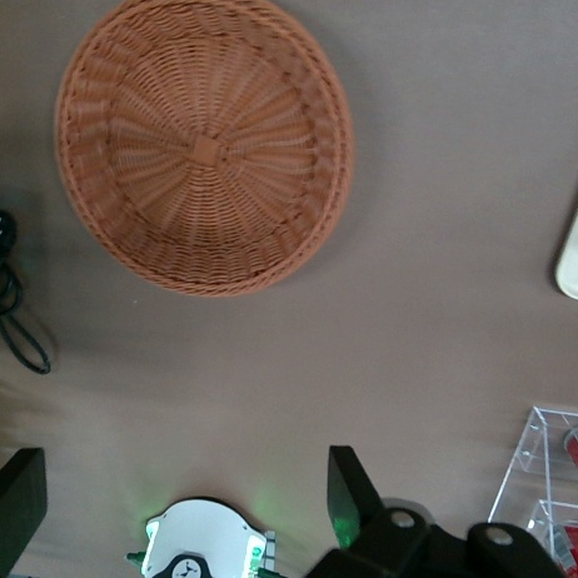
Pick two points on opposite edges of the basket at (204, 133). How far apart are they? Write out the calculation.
Real size ≈ 28.7 cm
Edge pixels: (56, 139), (352, 139)
Apparent size = 352 − 56 = 296 px
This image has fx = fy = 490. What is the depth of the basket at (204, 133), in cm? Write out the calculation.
Distance = focal length × real size ÷ apparent size = 490 × 28.7 ÷ 296 = 47.5 cm
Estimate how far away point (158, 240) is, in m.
0.55
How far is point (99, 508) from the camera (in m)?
0.77
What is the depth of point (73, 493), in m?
0.77
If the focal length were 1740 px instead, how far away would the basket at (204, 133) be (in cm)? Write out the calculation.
Distance = focal length × real size ÷ apparent size = 1740 × 28.7 ÷ 296 = 168.7 cm
